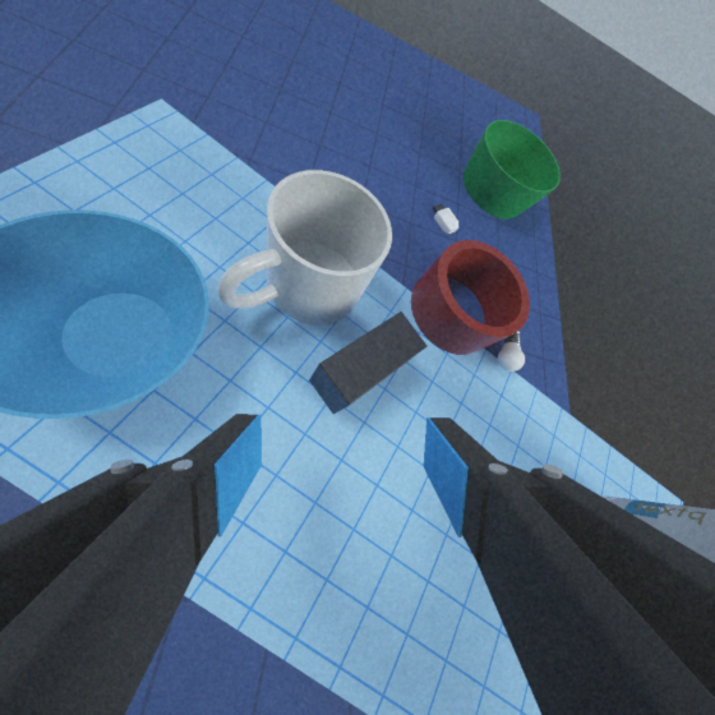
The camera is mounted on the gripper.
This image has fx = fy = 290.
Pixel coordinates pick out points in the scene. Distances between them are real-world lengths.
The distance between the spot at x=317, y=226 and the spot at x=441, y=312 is 4.9 inches.
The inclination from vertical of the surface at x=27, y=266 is 33 degrees.
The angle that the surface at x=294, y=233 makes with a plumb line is 0 degrees.
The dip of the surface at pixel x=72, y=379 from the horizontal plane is 51 degrees.
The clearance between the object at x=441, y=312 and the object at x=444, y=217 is 1.9 inches.
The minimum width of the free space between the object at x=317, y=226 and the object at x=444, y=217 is 4.9 inches.
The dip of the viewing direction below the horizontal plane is 65 degrees.
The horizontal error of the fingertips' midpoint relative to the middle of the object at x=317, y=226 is 5.4 inches.
